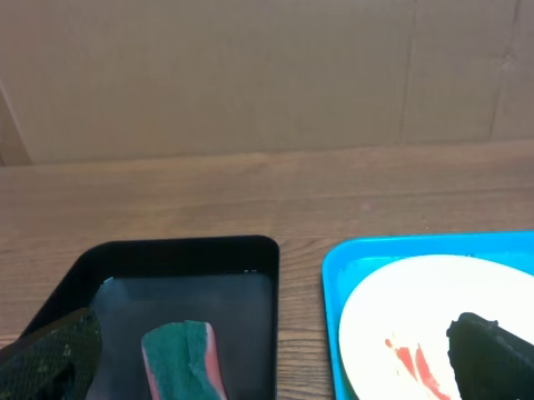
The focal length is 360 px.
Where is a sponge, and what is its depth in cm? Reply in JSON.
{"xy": [184, 358], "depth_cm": 24.4}
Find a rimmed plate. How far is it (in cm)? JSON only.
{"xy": [442, 306], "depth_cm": 29.5}
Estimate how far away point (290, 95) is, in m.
0.569
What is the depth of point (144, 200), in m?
0.502
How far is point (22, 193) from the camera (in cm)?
55.0
